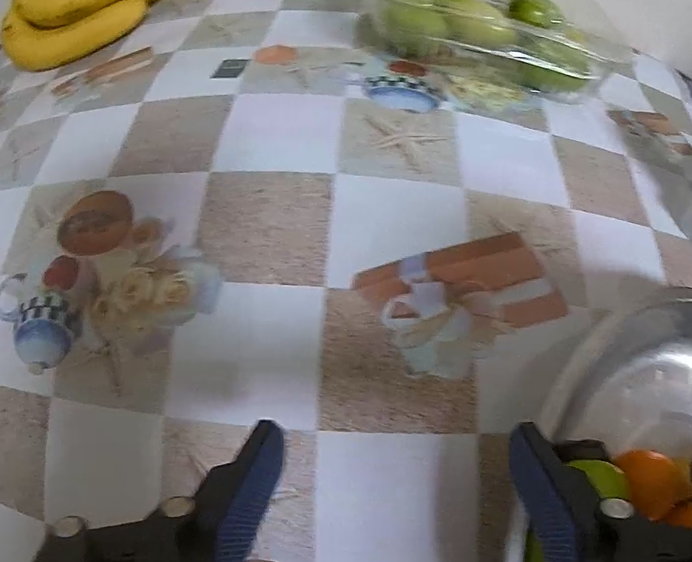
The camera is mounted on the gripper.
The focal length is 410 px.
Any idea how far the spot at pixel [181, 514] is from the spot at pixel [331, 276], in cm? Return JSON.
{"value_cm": 12.3}

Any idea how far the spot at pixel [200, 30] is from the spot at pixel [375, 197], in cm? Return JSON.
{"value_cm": 21.7}

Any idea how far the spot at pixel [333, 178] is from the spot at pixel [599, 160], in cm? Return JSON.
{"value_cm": 17.4}

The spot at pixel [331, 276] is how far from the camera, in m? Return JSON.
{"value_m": 0.177}

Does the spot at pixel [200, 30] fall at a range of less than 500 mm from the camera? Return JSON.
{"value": true}

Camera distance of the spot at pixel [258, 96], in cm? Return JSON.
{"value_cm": 22.3}

